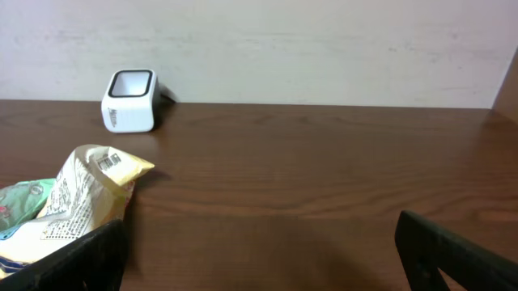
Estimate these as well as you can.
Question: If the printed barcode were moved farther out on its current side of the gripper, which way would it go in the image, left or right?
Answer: left

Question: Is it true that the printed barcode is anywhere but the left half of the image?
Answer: no

